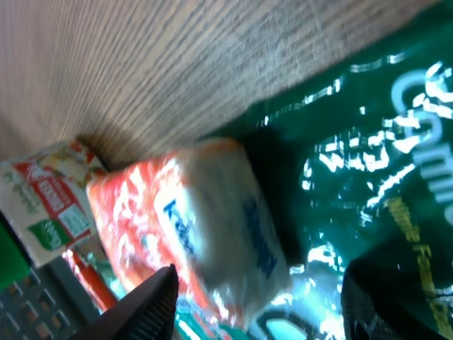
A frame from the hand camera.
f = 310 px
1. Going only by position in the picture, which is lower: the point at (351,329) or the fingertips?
The point at (351,329)
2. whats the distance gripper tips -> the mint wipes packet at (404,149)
Approx. 5.7 cm
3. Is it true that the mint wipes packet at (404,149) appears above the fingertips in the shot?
Yes
